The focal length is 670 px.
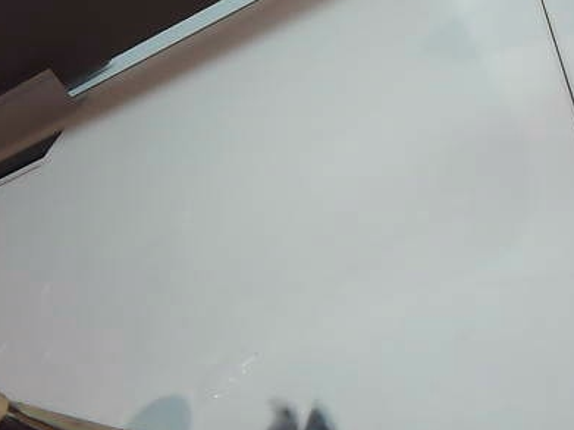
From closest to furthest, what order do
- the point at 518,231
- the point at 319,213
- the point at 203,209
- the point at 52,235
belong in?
the point at 518,231 < the point at 319,213 < the point at 203,209 < the point at 52,235

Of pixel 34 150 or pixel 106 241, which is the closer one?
pixel 106 241

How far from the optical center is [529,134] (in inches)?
12.19

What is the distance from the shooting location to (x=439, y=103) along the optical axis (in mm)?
373

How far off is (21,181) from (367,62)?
0.422 metres

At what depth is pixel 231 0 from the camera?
0.747 meters

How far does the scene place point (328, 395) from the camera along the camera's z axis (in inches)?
10.85

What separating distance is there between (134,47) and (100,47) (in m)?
0.035

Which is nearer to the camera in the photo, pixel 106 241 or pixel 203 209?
pixel 203 209

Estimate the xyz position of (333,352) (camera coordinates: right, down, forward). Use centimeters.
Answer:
(2.0, 5.9, 28.9)

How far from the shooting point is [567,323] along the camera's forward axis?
230 millimetres

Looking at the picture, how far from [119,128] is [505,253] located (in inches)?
18.84

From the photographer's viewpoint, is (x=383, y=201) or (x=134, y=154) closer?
(x=383, y=201)

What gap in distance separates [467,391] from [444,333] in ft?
0.094

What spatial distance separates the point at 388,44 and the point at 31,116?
50.3 cm

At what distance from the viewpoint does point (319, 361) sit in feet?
0.954

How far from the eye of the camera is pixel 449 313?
0.265 m

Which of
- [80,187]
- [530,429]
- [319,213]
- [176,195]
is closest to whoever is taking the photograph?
[530,429]

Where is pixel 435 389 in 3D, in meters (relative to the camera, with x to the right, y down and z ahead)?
(0.054, 0.064, 0.245)

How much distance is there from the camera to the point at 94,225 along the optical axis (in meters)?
0.534

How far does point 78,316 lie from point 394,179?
0.224m

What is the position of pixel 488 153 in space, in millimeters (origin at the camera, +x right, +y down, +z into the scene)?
(98, -30, 318)

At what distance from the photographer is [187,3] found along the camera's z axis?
0.709 metres
